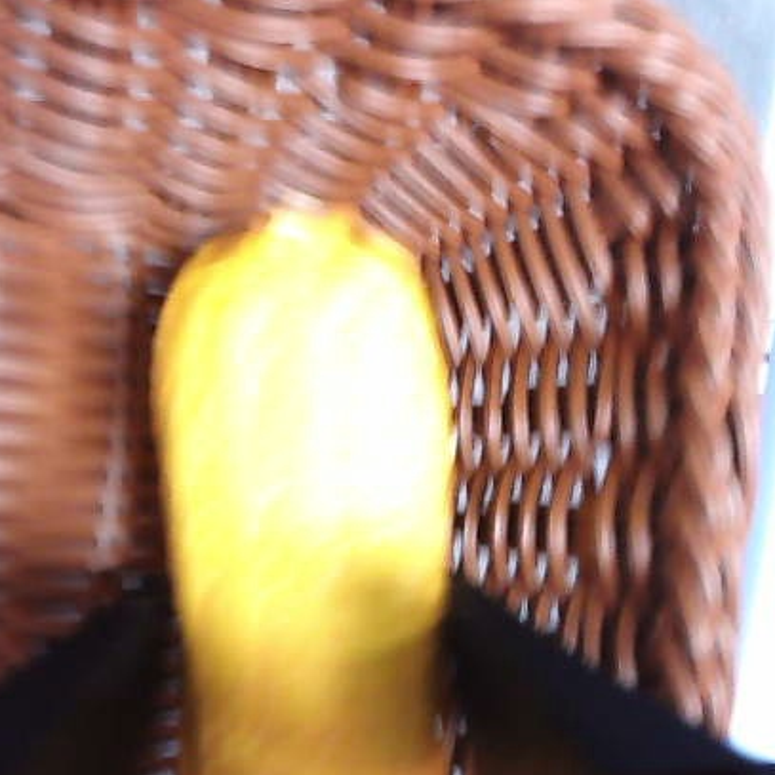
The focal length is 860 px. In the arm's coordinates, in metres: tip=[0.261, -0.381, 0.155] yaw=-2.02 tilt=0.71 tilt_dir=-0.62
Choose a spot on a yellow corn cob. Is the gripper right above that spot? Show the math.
Yellow corn cob: at (307, 520)
Where the gripper would land: (303, 600)
Offset right in the image ≈ -0.003 m
Offset up in the image ≈ 0.006 m
Image right, in the arm's axes = (cos(yaw), sin(yaw)) = (cos(-2.02), sin(-2.02)) = (-0.434, -0.901)
Image up, in the arm's axes = (-sin(yaw), cos(yaw)) = (0.901, -0.434)
Move = offset right × image right + offset up × image up = -0.003 × (-0.434, -0.901) + 0.006 × (0.901, -0.434) = (0.007, 0.000) m
New position = tip + move = (0.261, -0.381) + (0.007, 0.000) = (0.268, -0.381) m
Distance to move = √(0.007² + 0.000²) = 0.007 m
Lined up (within 0.02 m)? 0.007 < 0.02, so yes
